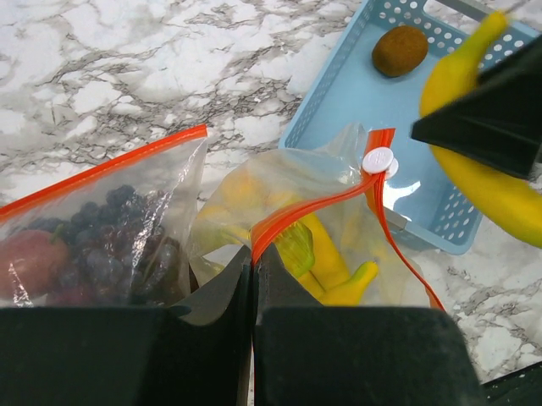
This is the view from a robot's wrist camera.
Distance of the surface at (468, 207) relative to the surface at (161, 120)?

I get 362 mm.

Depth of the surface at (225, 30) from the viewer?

Roughly 446 mm.

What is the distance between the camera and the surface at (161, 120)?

406 mm or so.

